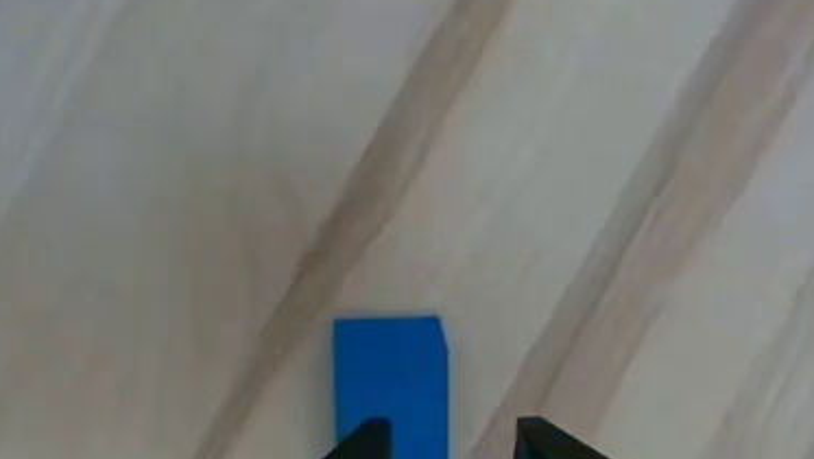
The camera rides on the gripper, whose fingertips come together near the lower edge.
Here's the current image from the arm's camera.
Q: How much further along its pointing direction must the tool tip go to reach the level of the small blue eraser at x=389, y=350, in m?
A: about 0.025 metres
